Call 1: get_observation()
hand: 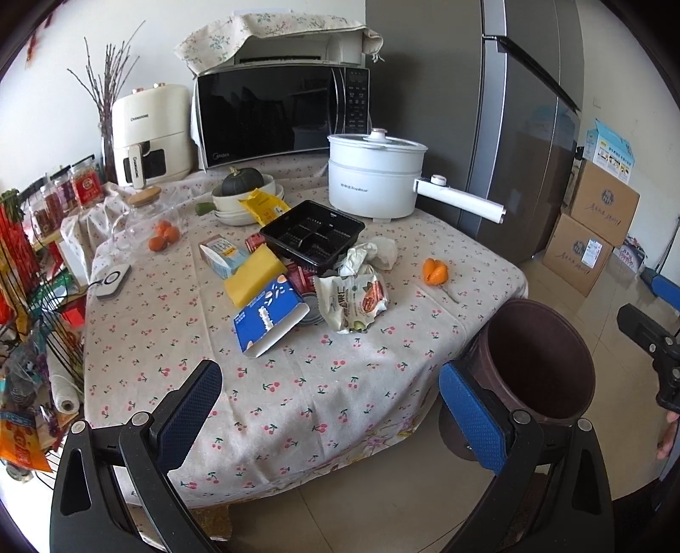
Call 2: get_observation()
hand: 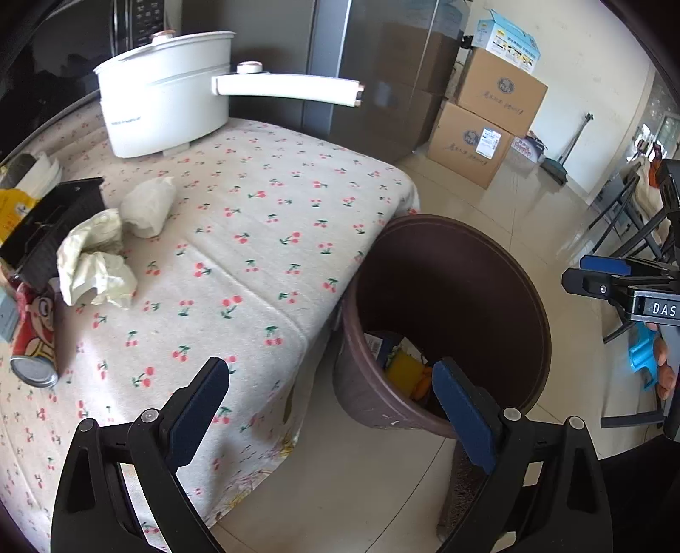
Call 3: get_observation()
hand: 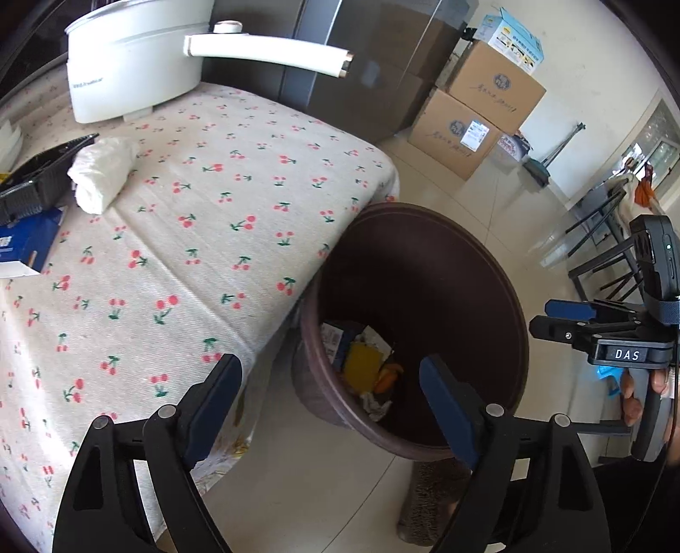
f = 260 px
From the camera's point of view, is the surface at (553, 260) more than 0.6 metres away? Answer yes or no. Yes
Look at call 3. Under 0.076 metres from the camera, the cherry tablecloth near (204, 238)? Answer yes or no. No
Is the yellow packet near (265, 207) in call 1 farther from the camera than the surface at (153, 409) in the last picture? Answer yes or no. Yes
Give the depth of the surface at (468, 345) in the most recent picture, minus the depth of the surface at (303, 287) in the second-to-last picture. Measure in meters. 0.143 metres
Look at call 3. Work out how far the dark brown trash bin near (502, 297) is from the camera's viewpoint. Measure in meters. Around 0.281 metres
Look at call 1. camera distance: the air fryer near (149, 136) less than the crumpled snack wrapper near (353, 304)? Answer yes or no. No
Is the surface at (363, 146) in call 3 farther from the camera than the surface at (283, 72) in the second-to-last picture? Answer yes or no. No
